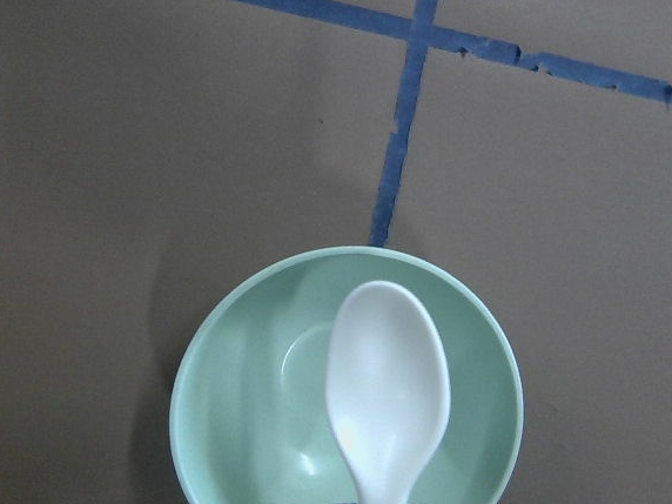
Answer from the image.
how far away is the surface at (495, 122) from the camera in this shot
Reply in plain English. That's 25.9 centimetres.
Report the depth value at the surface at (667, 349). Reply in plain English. Roughly 27.9 centimetres from the viewpoint.
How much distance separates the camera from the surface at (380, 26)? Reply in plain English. Its depth is about 24.9 centimetres.
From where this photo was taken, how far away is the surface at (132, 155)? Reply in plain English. About 24.6 centimetres from the camera.
